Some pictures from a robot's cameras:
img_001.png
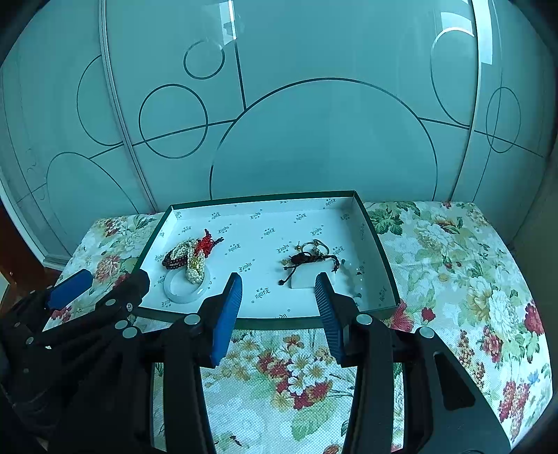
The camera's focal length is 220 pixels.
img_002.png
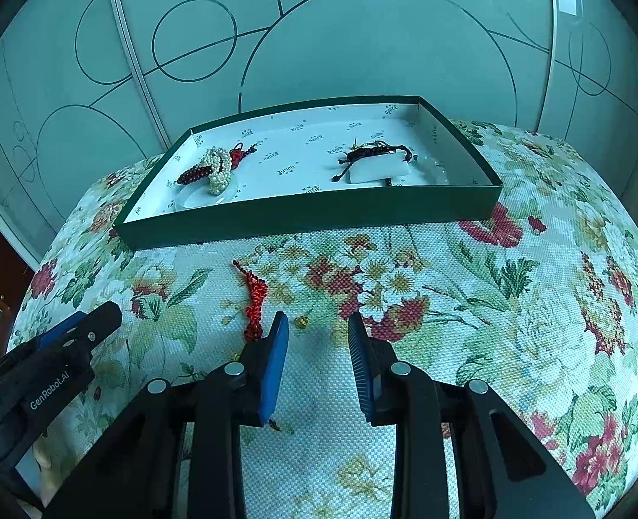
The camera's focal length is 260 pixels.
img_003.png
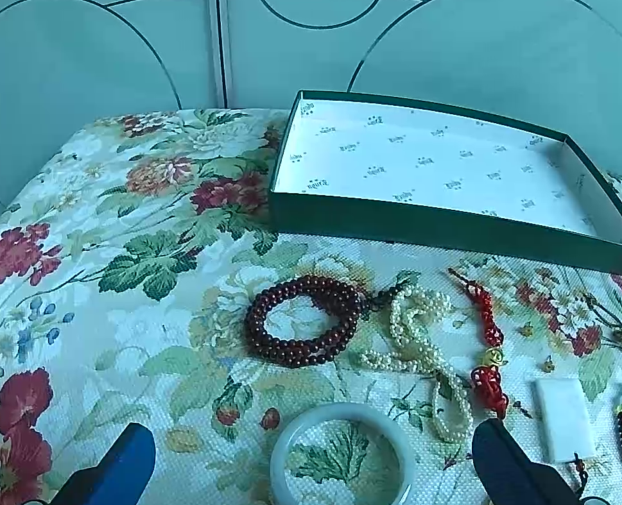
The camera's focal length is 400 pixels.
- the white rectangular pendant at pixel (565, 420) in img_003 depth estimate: 179 millimetres
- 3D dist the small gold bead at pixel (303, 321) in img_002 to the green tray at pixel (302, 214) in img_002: 73 millimetres
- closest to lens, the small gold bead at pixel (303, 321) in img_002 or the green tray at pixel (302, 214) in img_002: The small gold bead
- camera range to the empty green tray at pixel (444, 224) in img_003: 269 millimetres
